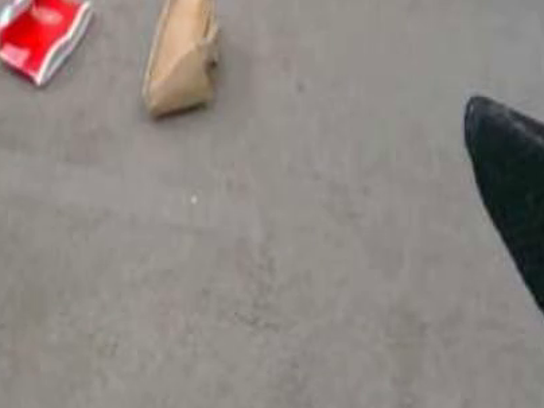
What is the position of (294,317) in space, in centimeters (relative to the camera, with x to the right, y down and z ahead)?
(1.6, 7.5, 61.5)

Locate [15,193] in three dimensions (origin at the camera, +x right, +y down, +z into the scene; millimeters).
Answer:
(-265, -7, 653)

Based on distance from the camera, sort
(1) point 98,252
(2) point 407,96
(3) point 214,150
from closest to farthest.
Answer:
(1) point 98,252 → (3) point 214,150 → (2) point 407,96

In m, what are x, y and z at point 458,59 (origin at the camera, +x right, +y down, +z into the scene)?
(0.255, -0.154, 0.987)

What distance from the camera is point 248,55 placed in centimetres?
90.7

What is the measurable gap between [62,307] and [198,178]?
202 millimetres

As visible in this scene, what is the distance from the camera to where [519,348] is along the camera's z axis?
64.2 cm

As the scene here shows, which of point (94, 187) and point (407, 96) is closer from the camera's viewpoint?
point (94, 187)

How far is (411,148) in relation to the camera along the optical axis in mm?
818

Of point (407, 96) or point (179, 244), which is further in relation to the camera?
point (407, 96)

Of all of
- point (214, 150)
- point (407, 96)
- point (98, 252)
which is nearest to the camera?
point (98, 252)

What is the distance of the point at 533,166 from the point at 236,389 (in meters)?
0.460

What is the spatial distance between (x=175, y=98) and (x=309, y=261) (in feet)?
0.737

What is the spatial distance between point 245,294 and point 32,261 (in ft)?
0.655

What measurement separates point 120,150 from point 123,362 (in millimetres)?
237

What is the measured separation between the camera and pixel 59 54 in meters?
0.812

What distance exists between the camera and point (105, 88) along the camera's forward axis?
0.800 metres

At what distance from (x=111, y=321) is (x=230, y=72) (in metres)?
0.376

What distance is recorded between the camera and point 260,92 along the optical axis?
849mm

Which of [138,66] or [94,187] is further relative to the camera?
[138,66]

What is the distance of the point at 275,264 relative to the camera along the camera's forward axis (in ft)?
2.140

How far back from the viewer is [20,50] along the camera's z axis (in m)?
0.785

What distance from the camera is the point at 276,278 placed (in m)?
0.642
